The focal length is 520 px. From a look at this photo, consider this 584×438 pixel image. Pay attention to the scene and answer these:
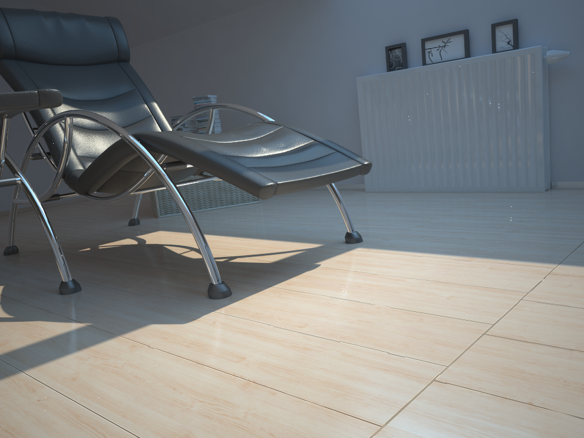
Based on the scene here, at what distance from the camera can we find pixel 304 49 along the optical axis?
158 inches

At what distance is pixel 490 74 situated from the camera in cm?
302

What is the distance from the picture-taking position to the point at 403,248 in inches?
80.2

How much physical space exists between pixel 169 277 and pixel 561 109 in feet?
7.67

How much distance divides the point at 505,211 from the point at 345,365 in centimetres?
174

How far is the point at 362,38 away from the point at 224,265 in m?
2.27

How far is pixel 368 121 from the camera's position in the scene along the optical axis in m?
3.61

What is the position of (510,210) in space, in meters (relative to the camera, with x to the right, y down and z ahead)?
(1.06, -0.04, 2.54)

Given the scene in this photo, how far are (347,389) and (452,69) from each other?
103 inches

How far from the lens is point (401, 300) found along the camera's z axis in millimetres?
1466

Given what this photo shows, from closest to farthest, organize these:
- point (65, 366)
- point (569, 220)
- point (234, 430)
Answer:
1. point (234, 430)
2. point (65, 366)
3. point (569, 220)

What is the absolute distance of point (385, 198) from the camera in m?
3.36

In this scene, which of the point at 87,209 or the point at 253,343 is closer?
the point at 253,343

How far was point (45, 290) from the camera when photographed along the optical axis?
199 cm

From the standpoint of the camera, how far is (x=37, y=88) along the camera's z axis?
2.48 meters

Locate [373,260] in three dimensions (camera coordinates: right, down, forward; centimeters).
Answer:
(30, 15, 191)

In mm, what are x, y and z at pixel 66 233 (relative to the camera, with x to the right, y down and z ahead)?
(-1442, 91, 3340)

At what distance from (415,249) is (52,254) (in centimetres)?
182

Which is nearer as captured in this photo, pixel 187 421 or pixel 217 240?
pixel 187 421

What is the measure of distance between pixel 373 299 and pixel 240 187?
53 centimetres

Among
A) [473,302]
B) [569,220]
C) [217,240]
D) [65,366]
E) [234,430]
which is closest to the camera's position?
[234,430]

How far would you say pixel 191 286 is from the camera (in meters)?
1.83

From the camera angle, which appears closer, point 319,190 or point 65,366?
point 65,366
